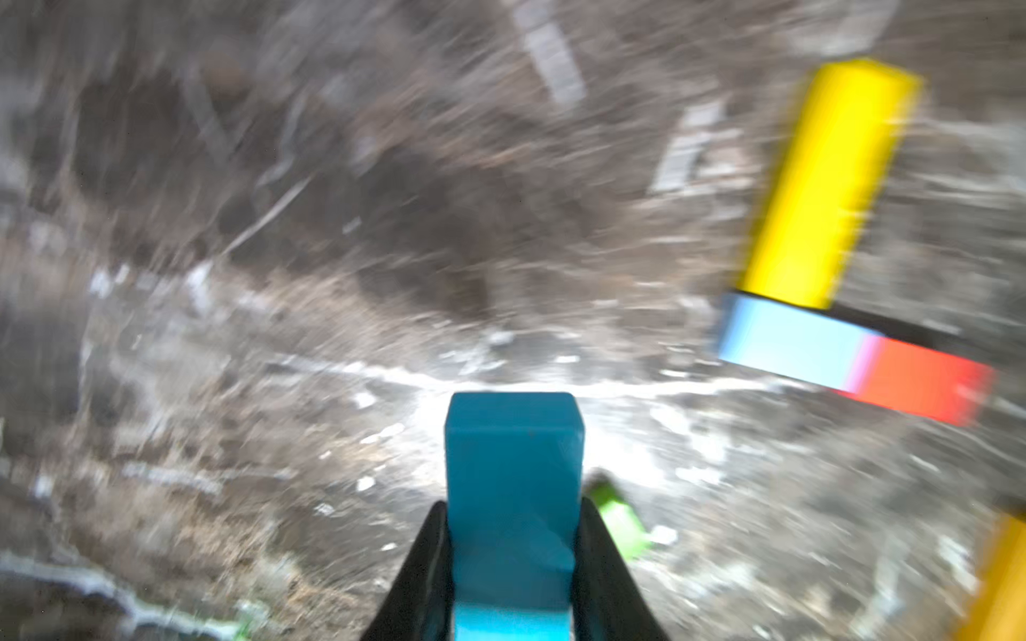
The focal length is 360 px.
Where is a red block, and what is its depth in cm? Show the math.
Position in the image: (920, 381)
Edge pixels: (911, 412), (927, 349)
Apparent size = √((927 − 911)² + (412 − 349)²) = 65 px
Actual size ≈ 2.8 cm
Distance from the camera = focal length × actual size ÷ apparent size = 360 × 2.8 ÷ 65 = 15.5 cm
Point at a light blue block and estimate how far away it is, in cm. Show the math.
Position in the image: (778, 339)
Edge pixels: (725, 324), (863, 361)
Apparent size = √((863 − 725)² + (361 − 324)²) = 143 px
Actual size ≈ 6.5 cm
Distance from the camera = focal length × actual size ÷ apparent size = 360 × 6.5 ÷ 143 = 16.4 cm
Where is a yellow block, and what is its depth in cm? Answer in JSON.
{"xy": [860, 99], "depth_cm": 14.2}
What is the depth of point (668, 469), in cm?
18.4
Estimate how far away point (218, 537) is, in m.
0.183
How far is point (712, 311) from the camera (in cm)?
17.0
